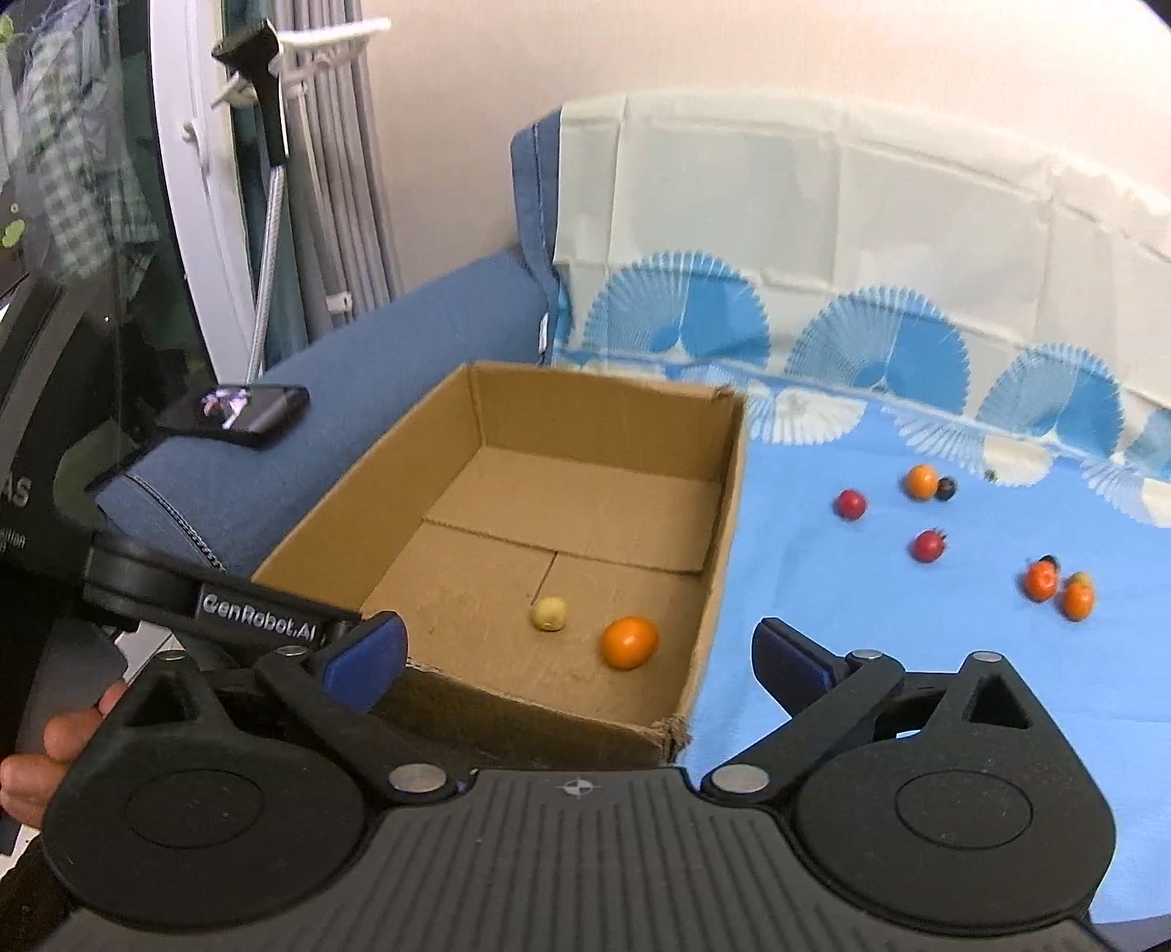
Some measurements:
If the camera wanted to lean toward the smartphone, which way would it lean, left or right?
Answer: left
From the viewpoint of someone standing in front of the camera but facing toward the lens, on which side, left or right, does the smartphone sit relative to the orange fruit at pixel column 628, row 639?
Answer: right
Measuring distance in pixels from the image's bottom edge, which of the smartphone or the orange fruit at pixel column 628, row 639 is closer?
Answer: the orange fruit
